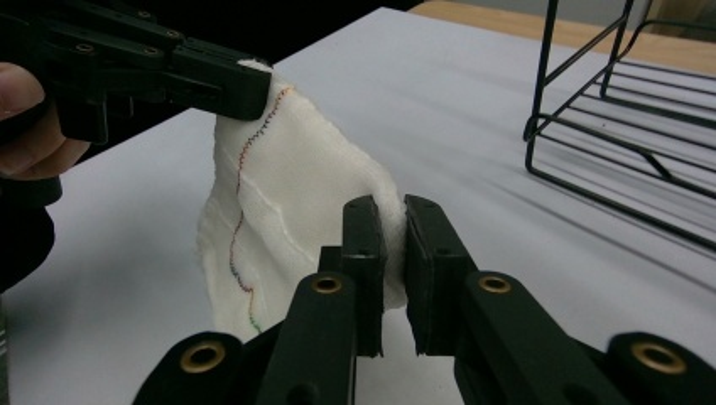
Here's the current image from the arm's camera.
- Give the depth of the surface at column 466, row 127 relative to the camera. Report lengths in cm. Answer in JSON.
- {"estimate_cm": 30.0}
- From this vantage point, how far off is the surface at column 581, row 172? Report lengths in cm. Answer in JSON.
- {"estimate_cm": 24.3}
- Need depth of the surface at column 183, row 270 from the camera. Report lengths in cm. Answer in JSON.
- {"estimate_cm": 24.9}
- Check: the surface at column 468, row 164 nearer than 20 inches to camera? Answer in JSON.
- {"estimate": true}
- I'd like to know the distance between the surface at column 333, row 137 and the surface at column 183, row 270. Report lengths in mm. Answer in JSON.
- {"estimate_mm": 170}
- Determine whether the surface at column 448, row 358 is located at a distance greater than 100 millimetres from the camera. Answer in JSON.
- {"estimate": true}
